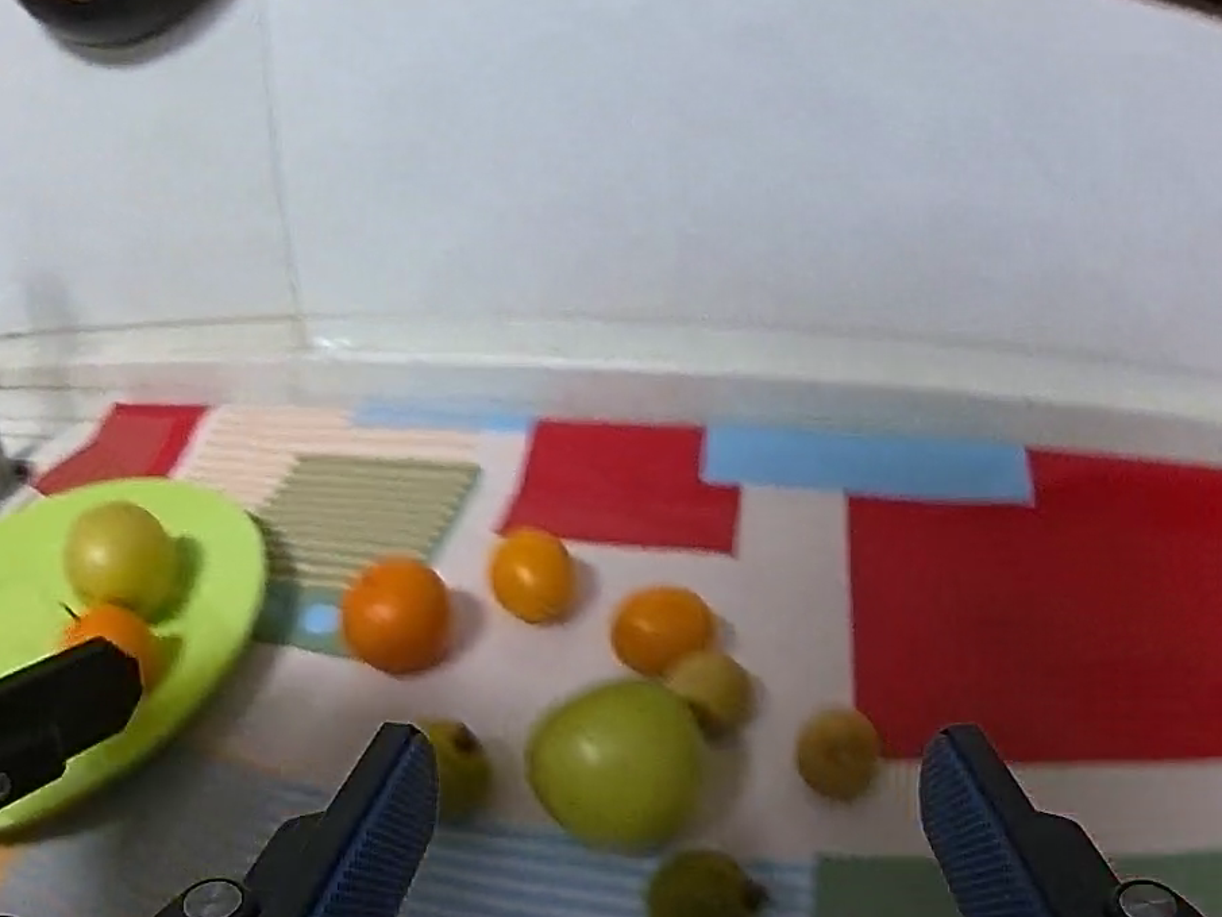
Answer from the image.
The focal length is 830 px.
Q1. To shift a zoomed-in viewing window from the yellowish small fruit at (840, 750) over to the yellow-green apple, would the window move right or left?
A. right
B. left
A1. B

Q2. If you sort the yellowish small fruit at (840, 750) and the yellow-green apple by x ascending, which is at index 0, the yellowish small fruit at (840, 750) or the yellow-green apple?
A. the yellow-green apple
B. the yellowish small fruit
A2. A

